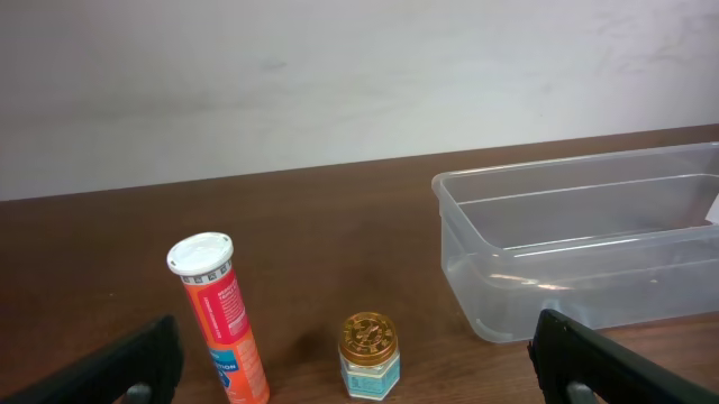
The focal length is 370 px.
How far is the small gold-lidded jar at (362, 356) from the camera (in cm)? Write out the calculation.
Real size ~ 3.9 cm
Edges: (340, 356), (399, 356)
Size in pixels = 399 - 340 = 59 px
Depth = focal length * real size / size in pixels = 370 * 3.9 / 59 = 24.5 cm
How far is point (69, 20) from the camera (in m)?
0.49
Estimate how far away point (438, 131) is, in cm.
62.9
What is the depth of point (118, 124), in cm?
55.5
